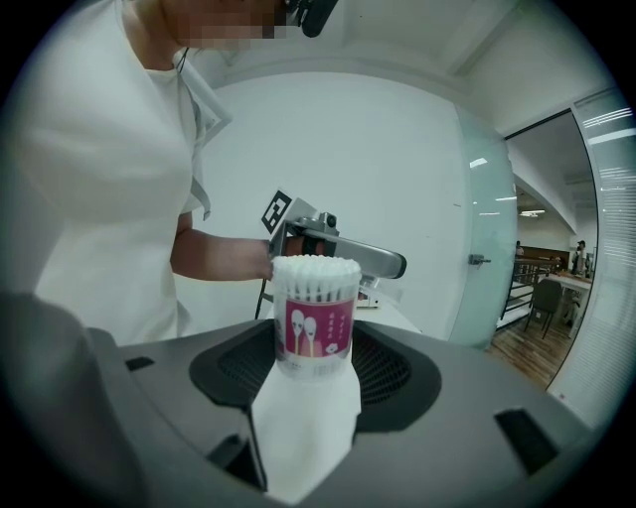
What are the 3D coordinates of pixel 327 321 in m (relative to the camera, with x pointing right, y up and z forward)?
(0.005, -0.037, 0.071)

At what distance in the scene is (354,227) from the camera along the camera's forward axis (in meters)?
0.963

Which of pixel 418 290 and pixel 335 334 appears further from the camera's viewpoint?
pixel 418 290

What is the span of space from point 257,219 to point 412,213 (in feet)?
3.533

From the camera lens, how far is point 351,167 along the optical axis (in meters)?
0.916

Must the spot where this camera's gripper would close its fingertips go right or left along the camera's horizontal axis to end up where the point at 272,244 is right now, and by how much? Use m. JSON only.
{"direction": "left", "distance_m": 0.050}

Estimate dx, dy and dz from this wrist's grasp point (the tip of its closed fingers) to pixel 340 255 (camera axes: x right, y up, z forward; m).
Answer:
(0.030, 0.047, 0.039)

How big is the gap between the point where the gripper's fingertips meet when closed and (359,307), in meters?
0.661

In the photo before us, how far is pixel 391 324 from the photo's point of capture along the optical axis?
537 millimetres

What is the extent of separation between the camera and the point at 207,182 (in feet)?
3.125

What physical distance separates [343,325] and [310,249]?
10.7cm

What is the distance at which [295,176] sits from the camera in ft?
3.068

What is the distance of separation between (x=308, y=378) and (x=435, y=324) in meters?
1.522

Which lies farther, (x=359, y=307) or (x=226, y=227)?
(x=226, y=227)

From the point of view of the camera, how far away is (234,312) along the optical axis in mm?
1069

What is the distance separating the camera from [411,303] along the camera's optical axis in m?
1.006

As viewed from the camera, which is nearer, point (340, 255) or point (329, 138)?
point (340, 255)

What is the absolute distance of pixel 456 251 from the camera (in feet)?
3.098

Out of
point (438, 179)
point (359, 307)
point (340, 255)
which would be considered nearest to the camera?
point (340, 255)

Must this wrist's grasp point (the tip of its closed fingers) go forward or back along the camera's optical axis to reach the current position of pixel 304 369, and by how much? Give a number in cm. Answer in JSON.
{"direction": "back", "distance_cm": 3.2}

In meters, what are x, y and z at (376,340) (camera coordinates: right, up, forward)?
(0.030, -0.047, 0.067)

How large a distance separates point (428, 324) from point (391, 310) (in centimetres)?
78.5

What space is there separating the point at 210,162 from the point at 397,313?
159.4 centimetres

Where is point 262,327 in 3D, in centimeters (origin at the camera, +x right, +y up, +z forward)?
(-3.2, -4.7, 8.0)

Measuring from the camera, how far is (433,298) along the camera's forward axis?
995 mm

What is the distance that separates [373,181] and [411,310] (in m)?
1.008

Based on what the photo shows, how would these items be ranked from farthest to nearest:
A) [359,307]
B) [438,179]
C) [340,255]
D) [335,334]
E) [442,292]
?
[442,292] > [438,179] > [359,307] > [340,255] > [335,334]
